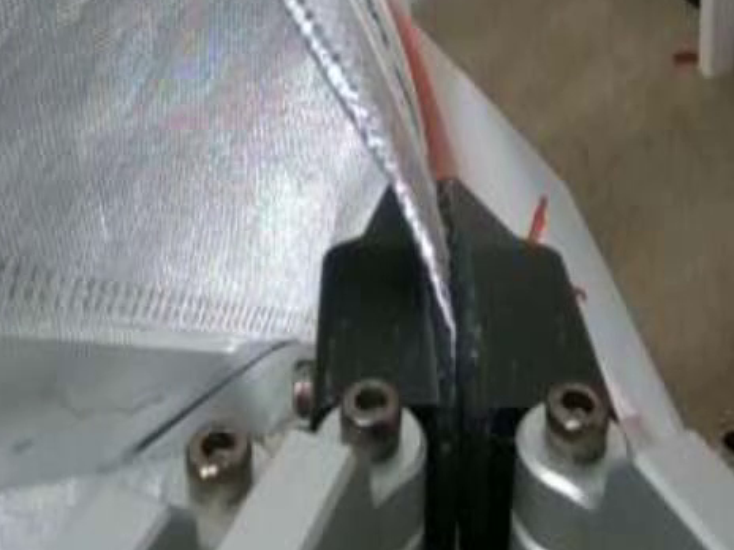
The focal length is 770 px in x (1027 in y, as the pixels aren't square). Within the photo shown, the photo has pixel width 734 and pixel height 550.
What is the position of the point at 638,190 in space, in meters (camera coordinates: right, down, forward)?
(0.384, -0.091, 1.081)

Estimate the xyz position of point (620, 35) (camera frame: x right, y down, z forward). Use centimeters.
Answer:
(43.4, -30.7, 128.7)

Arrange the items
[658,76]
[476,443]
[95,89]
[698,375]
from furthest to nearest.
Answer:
[658,76] > [698,375] > [95,89] > [476,443]

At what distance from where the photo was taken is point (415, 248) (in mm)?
115

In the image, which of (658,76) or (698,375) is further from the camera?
(658,76)

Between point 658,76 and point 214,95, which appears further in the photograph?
point 658,76

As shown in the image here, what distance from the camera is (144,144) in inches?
6.35

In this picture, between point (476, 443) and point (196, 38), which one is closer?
point (476, 443)

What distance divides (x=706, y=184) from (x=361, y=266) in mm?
1065

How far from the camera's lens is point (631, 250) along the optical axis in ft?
3.368

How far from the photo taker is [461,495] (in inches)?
4.06

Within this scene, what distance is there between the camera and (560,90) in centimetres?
123.7

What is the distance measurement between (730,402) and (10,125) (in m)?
0.875

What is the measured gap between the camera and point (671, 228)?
103.2cm

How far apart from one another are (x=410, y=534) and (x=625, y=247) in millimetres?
996

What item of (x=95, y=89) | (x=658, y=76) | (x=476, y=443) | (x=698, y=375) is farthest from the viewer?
(x=658, y=76)

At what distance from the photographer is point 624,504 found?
82 mm

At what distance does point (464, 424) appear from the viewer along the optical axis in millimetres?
102

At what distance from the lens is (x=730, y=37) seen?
1.156 metres

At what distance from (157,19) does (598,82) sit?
3.860 feet

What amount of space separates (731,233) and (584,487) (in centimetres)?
102.5

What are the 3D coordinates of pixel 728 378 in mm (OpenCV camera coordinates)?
(415, 88, 887)
